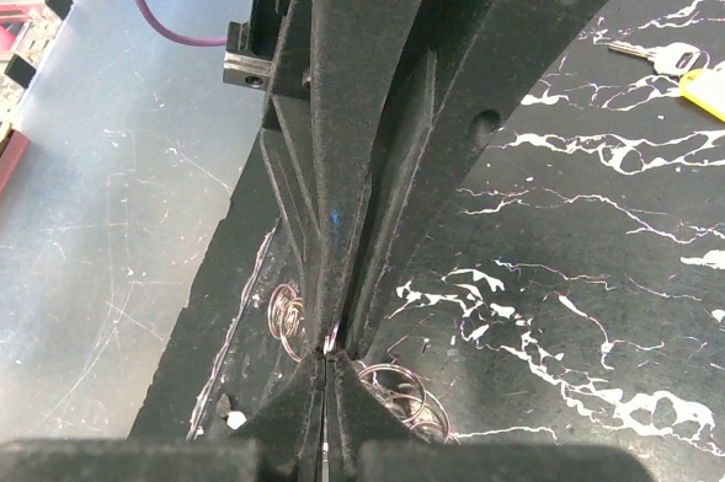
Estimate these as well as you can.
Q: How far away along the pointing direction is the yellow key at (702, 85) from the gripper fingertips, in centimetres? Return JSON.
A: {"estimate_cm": 21.1}
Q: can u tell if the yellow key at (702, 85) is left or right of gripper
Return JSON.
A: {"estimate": "right"}
